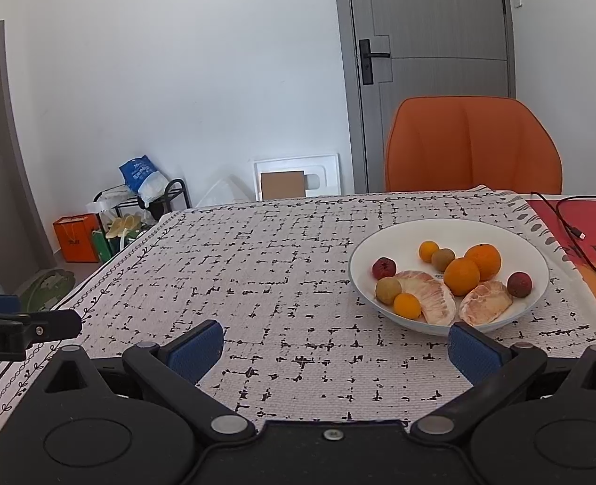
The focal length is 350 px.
### Pixel (239, 352) vs pixel (282, 233), which is nearer the lens?
Pixel (239, 352)

### Calculate the distance from pixel (257, 231) to pixel (263, 29). Report lengths in centimeters.
About 149.0 cm

### How far from the camera would you say pixel (257, 231) is? Report lengths in centimeters.
About 54.9 cm

### Seen from the camera, which is farther off, pixel (115, 285) or pixel (71, 283)?
Pixel (71, 283)

